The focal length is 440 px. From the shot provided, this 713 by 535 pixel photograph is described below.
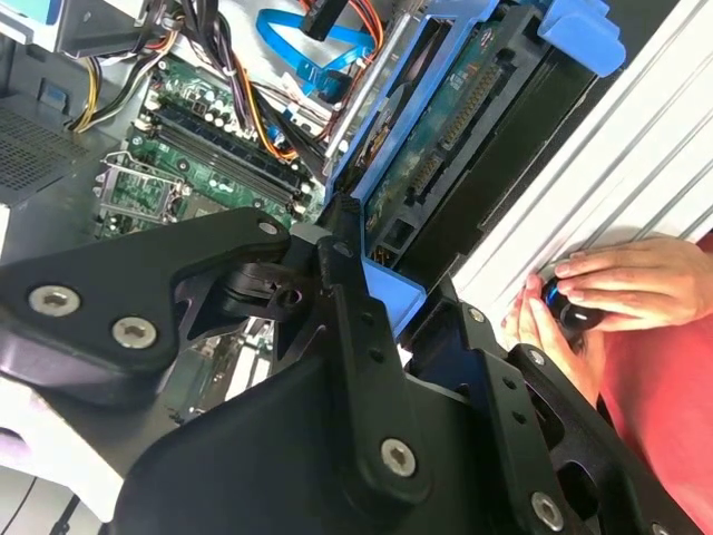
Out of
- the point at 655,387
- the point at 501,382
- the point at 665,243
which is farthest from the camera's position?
the point at 655,387

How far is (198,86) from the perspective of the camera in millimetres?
369

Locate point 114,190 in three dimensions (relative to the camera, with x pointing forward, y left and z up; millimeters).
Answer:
(403, 220, 69)

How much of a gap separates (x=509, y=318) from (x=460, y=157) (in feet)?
1.342

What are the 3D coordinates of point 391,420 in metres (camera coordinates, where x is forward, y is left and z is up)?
(0.068, -0.006, -0.024)

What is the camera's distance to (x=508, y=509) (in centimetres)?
6.5

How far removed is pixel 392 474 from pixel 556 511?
0.028 metres

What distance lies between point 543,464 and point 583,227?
0.435m

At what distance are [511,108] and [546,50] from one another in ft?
0.048

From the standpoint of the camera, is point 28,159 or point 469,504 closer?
point 469,504

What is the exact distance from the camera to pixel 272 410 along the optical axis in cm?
6.9

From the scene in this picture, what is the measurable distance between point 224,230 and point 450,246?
0.064 meters

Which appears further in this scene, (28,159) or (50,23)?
(28,159)

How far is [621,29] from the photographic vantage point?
207 mm

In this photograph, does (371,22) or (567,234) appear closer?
(371,22)

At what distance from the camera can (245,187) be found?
0.409 m

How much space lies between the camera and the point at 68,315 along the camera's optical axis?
6.2 cm

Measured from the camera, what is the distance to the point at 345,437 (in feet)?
0.210

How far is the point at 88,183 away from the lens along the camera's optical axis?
1.222 feet

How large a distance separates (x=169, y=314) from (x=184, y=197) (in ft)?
1.243

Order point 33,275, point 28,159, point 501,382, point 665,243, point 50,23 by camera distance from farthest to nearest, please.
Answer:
point 665,243
point 28,159
point 50,23
point 501,382
point 33,275

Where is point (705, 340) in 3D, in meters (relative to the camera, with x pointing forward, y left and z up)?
(0.544, -0.438, -0.093)

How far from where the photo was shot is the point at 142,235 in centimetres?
8.4
